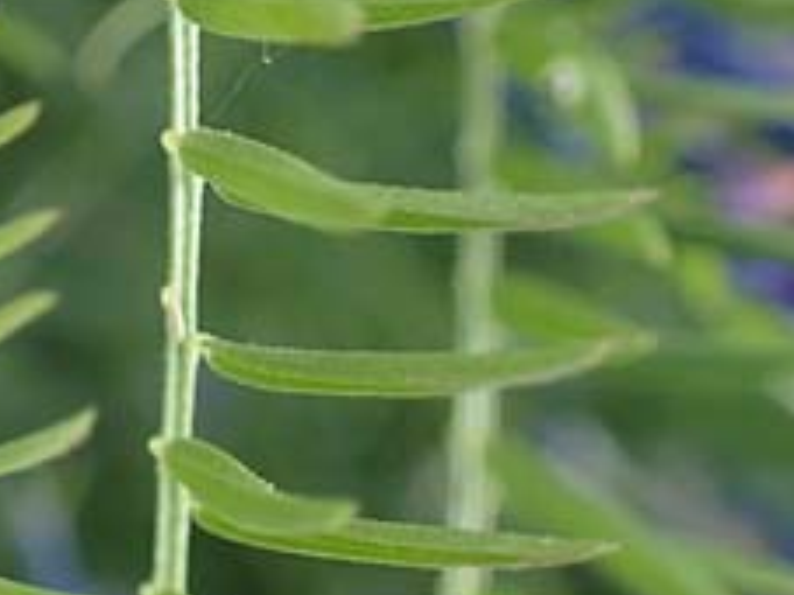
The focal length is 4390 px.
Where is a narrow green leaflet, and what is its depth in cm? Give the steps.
Pixel: (372, 201)
Endpoints: (180, 159), (648, 201)
Apparent span = √((648 - 180)² + (201 - 159)²) = 470 px
Physical span ≈ 2.0 cm
Depth = focal length × physical span / apparent span = 4390 × 2.0 / 470 = 18.7 cm
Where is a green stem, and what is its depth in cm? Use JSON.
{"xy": [466, 306], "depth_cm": 24.3}
